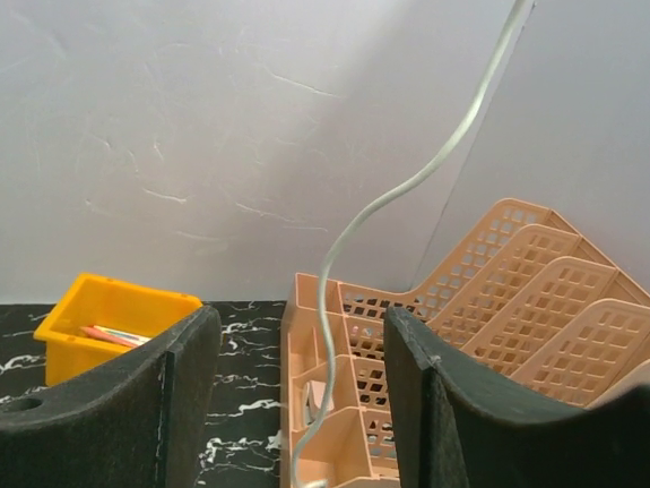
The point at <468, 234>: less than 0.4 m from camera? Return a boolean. False
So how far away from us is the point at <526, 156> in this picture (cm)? Around 73.6 cm.
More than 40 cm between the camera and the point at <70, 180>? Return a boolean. True
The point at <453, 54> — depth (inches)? Around 28.2 in.
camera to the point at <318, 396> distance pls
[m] Around 0.532 m.
